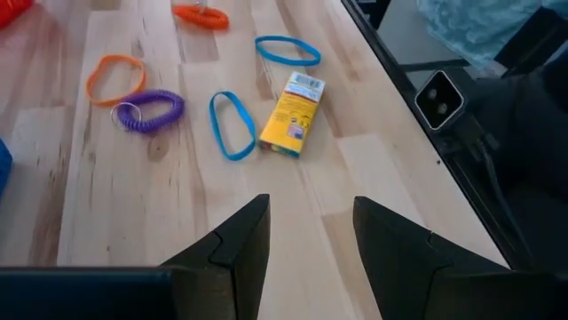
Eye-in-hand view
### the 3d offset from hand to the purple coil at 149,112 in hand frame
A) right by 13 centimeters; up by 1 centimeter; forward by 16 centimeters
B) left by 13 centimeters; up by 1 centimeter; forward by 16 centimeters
B

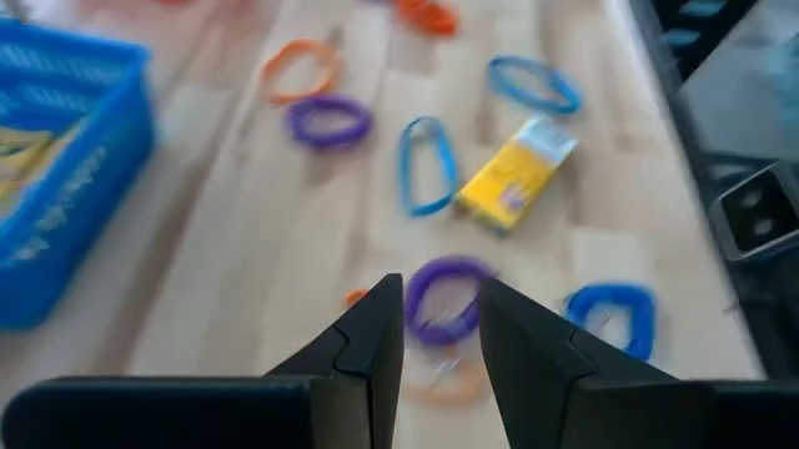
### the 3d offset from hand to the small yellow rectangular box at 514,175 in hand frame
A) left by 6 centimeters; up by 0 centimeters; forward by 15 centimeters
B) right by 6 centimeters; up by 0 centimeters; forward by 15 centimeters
B

